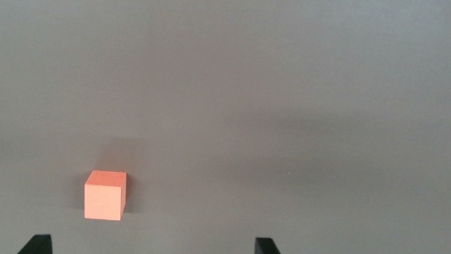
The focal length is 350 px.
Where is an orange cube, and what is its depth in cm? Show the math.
Pixel: (106, 196)
Endpoints: (105, 170), (105, 219)
Span in the image = 219 - 170 = 49 px
True span ≈ 8.3 cm
Distance = focal length × true span / span in the image = 350 × 8.3 / 49 = 59.3 cm
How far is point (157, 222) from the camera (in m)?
0.646
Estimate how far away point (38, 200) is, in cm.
63.2
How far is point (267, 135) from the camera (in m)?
0.599
